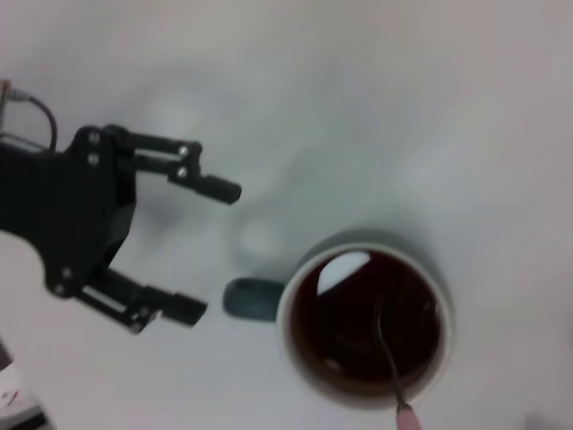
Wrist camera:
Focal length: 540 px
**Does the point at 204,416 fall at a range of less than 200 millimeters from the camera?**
Nope

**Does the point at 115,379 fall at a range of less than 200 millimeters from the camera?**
Nope

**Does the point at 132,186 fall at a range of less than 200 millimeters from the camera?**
Nope

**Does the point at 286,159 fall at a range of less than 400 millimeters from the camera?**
Yep

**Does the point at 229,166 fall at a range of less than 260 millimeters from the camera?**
Nope

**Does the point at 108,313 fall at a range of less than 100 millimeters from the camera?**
Nope

